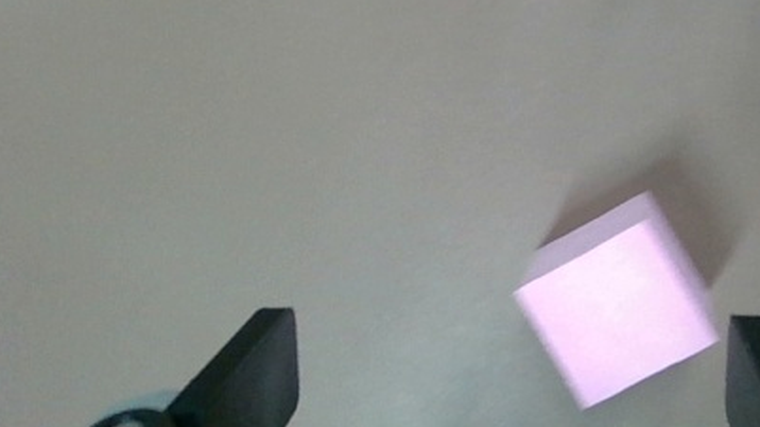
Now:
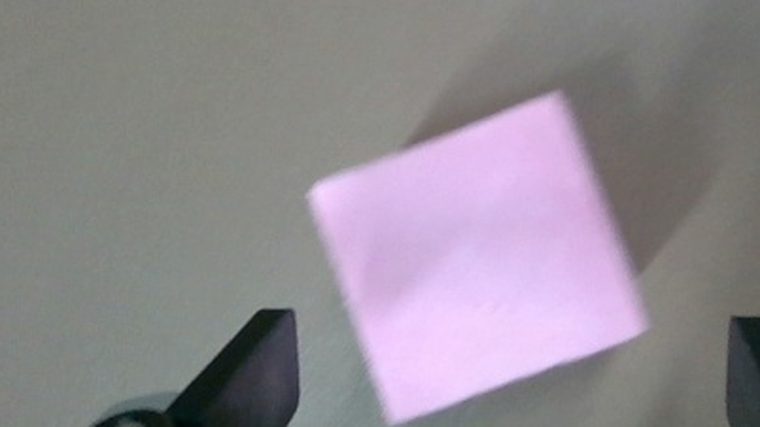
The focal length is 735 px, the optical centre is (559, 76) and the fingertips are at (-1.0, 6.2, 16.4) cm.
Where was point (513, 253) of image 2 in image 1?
[635, 308]
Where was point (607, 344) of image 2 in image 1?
[693, 353]
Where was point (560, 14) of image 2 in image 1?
[634, 132]
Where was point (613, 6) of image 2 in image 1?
[668, 121]
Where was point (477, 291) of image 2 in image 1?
[618, 332]
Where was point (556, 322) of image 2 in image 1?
[664, 343]
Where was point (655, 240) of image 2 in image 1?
[715, 270]
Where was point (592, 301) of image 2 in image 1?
[682, 329]
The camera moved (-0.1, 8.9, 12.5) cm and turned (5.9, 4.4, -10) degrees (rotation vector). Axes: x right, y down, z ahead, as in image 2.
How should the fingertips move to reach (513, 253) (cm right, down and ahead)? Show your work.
In image 1: (635, 308)
Lens distortion: small
With the camera's turn undone = (635, 308) rotated by (-5.9, -4.4, 10) degrees = (531, 398)
Shift in y = 398 - 253 = 145 px
Pixels from centre = 398 - 76 = 322 px
Depth = (focal length · move down - pixels from centre · move ahead) / shift = (735 · 8.9 - 322 · 12.5) / 145 = (6541.5 - 4025) / 145 = 2516.5 / 145 = 17.4 cm
Right of the camera = (x - centre x) · depth / focal length = (513 - 559) · 17.4 / 735 = -1.1 cm
Down from the camera = (y - centre y) · depth / focal length = (253 - 76) · 17.4 / 735 = 4.2 cm
Offset = (right, down, depth) - fingertips = (-1.1, 4.2, 17.4) - (-1.0, 6.2, 16.4) = (-0.1, -2.0, 1.0) cm
Would the fingertips close on that exact spot? no
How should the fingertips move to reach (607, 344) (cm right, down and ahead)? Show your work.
In image 1: (693, 353)
Lens distortion: small
With the camera's turn undone = (693, 353) rotated by (-5.9, -4.4, 10) degrees = (582, 455)
Shift in y = 455 - 344 = 111 px
Pixels from centre = 455 - 76 = 379 px
Depth = (focal length · move down - pixels from centre · move ahead) / shift = (735 · 8.9 - 379 · 12.5) / 111 = (6541.5 - 4737.5) / 111 = 1804 / 111 = 16.3 cm
Right of the camera = (x - centre x) · depth / focal length = (607 - 559) · 16.3 / 735 = 1.1 cm
Down from the camera = (y - centre y) · depth / focal length = (344 - 76) · 16.3 / 735 = 5.9 cm
Offset = (right, down, depth) - fingertips = (1.1, 5.9, 16.3) - (-1.0, 6.2, 16.4) = (2.1, -0.3, -0.1) cm
Would the fingertips close on that exact spot? maybe
